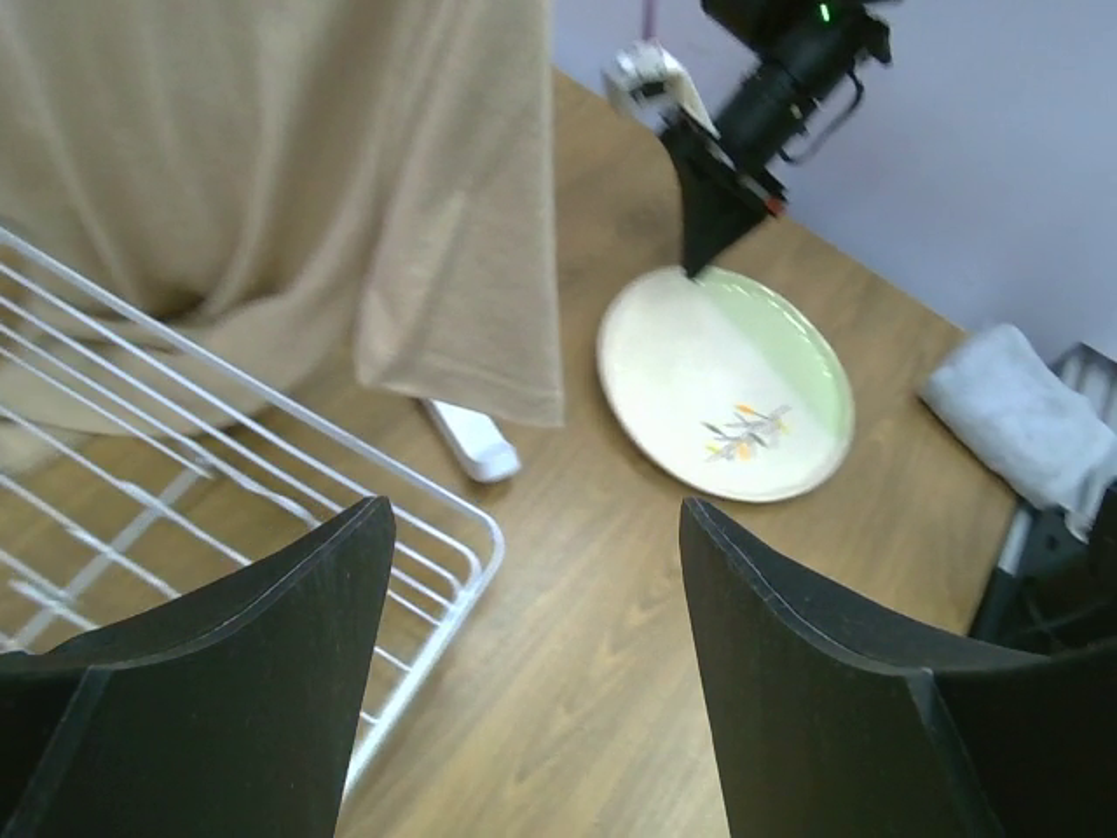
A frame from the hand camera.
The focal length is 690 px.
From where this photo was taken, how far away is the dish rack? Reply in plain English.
Along the camera's viewing axis, the dish rack is 400 millimetres out.

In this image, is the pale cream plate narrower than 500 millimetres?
Yes.

